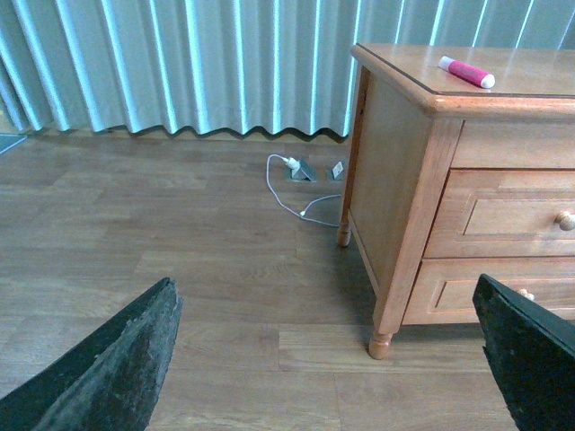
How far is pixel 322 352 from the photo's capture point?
0.699m

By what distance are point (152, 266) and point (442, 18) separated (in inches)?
51.76

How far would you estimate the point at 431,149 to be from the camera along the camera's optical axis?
1.399 ft

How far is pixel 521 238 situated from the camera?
1.697 feet

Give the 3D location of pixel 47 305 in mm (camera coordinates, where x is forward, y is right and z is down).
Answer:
(781, -528, 187)

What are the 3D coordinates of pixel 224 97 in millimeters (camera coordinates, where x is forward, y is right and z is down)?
(1498, -263, -516)

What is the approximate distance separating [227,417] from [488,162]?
1.806 ft

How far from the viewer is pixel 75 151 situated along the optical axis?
1429 millimetres

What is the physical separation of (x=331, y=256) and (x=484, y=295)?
0.856 metres

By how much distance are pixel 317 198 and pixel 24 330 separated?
2.759 ft

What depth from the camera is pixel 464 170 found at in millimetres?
447

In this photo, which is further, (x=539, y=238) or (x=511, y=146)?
(x=539, y=238)

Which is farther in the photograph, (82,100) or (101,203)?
(82,100)

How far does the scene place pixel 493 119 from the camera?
402 mm

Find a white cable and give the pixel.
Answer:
[281,203]

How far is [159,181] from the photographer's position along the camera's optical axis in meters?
1.243

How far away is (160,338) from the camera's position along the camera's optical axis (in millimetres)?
90

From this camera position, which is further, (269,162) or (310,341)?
(269,162)
